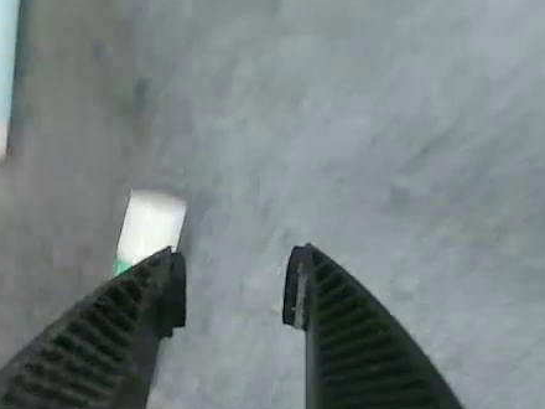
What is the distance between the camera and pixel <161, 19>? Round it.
18 centimetres.
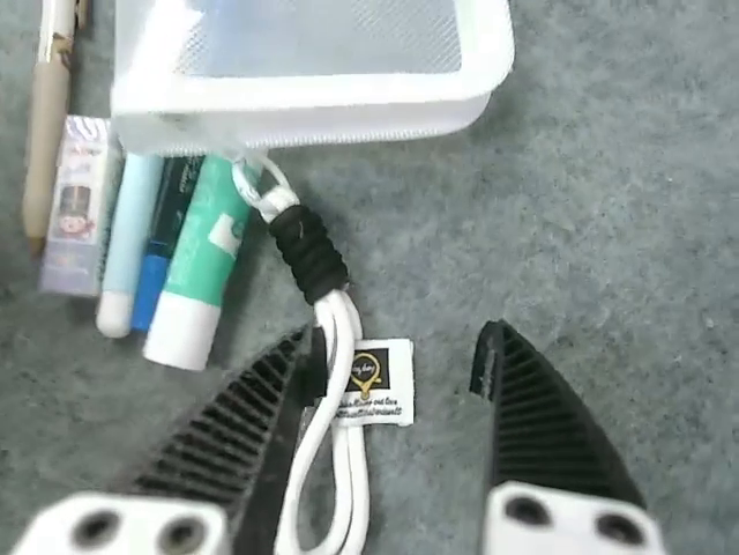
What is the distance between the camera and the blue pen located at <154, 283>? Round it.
17 centimetres.
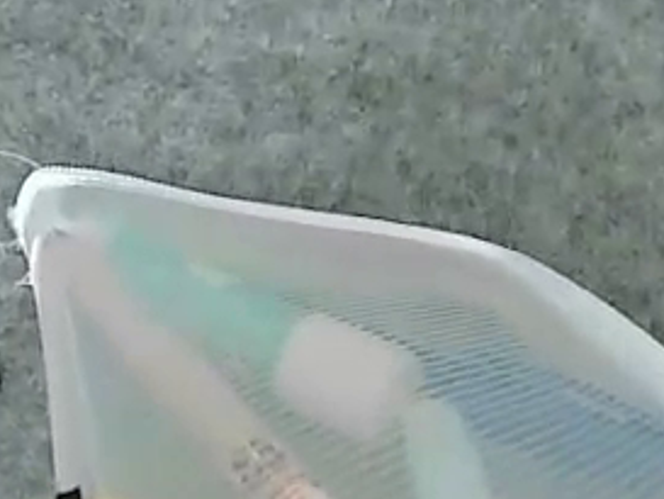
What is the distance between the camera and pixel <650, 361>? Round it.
28 centimetres.
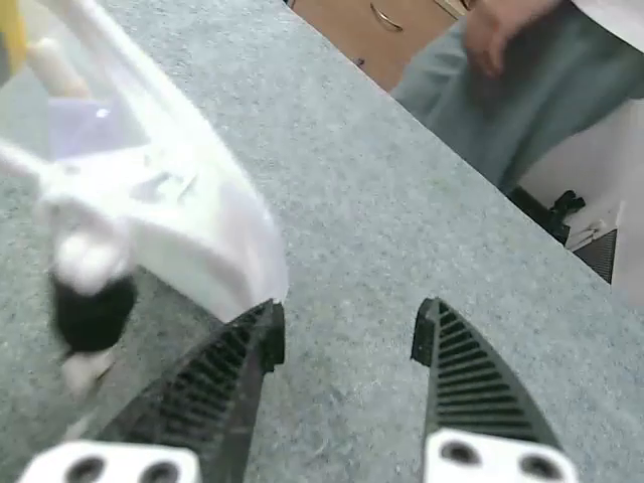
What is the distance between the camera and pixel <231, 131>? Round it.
34 centimetres.
